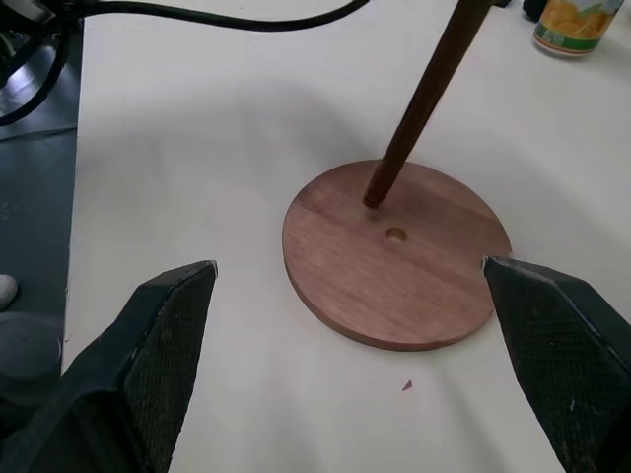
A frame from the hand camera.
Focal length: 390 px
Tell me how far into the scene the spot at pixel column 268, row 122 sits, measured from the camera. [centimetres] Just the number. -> 31.9
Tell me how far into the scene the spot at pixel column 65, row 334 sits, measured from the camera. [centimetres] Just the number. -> 20.2
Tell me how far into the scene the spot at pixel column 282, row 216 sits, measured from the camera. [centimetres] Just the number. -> 25.7
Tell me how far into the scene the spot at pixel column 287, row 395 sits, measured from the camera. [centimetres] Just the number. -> 18.6
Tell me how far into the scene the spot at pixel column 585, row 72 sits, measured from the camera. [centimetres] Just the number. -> 40.3
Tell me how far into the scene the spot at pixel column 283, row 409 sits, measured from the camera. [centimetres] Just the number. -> 18.2
